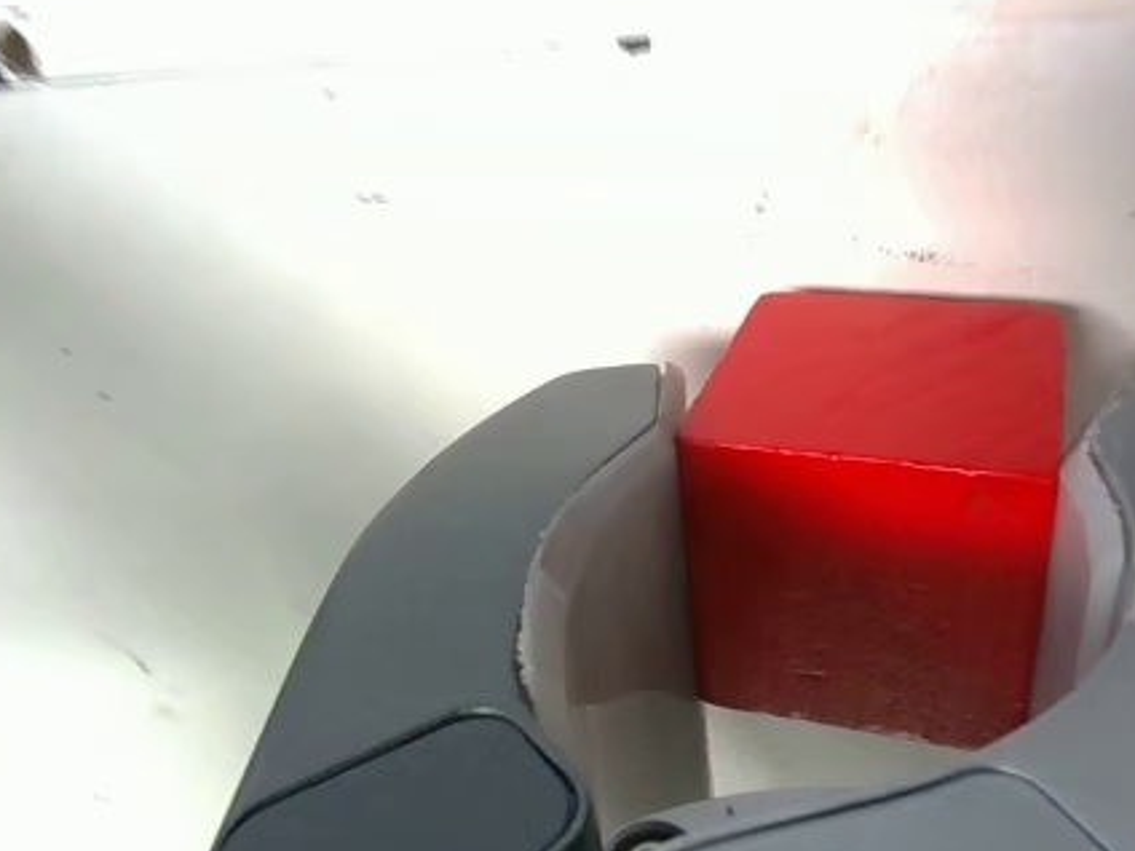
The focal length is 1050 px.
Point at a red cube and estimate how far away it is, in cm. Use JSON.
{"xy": [879, 504], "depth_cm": 11.0}
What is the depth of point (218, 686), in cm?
25.5
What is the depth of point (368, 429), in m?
0.193
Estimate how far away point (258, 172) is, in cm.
17.0
